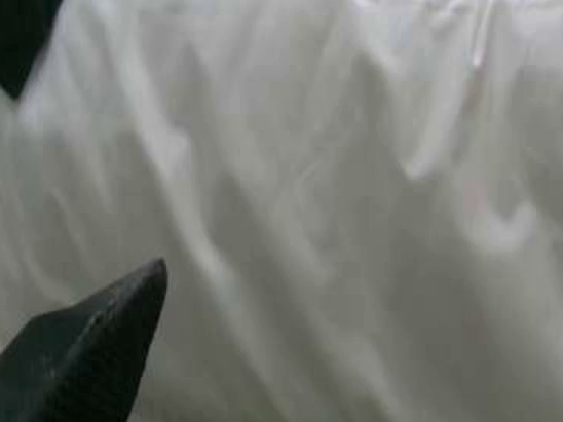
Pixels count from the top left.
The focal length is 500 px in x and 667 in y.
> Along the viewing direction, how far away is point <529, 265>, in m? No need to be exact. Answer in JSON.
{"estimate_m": 0.23}
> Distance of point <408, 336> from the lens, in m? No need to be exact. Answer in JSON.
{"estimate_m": 0.26}
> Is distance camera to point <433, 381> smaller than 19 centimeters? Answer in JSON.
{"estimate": false}
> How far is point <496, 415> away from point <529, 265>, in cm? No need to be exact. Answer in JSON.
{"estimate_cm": 6}
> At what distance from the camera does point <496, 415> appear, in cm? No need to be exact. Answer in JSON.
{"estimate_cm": 25}
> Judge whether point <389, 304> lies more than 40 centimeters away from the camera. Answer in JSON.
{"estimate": false}
